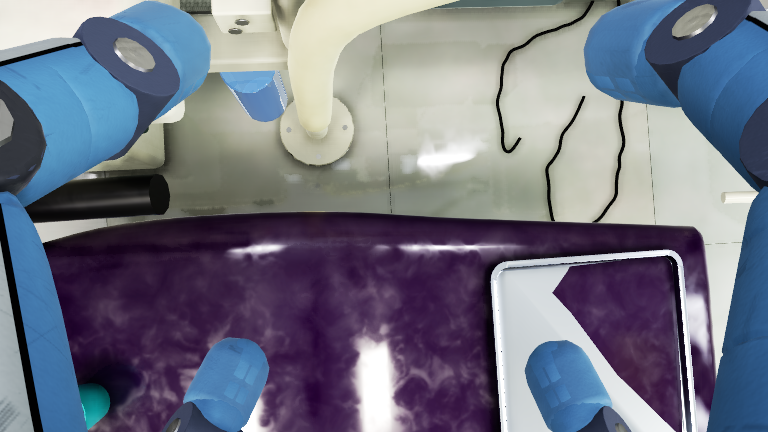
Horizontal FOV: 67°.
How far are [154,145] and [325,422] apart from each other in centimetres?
69.4

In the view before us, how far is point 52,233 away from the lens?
1.21m

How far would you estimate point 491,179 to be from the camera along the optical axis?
1.30m

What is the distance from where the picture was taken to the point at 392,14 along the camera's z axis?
41.3 cm

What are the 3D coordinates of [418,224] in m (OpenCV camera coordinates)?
(0.047, 0.012, 0.790)

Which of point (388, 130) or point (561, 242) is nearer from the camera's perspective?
point (561, 242)

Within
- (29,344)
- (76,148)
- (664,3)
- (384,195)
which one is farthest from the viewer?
(384,195)

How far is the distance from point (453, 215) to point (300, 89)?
0.72 meters

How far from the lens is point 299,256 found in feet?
2.43

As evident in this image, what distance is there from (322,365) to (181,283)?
20.8cm

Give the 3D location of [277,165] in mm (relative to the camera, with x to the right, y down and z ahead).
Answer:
(-230, -109, 1259)

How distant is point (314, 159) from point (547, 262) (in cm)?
60.7

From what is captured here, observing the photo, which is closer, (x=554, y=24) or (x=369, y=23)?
(x=369, y=23)

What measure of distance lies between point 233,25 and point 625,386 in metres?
0.72

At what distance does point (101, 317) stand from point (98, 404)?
0.11 m

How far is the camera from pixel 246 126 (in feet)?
4.12

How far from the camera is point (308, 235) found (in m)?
0.75

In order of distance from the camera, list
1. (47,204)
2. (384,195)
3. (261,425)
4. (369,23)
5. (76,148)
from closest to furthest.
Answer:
(76,148), (369,23), (47,204), (261,425), (384,195)

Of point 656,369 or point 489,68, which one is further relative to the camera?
point 489,68

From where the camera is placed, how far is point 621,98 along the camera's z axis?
110 millimetres

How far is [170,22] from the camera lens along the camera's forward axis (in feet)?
0.34

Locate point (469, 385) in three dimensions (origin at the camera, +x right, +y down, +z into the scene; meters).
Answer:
(0.116, 0.229, 0.789)

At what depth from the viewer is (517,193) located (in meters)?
1.30
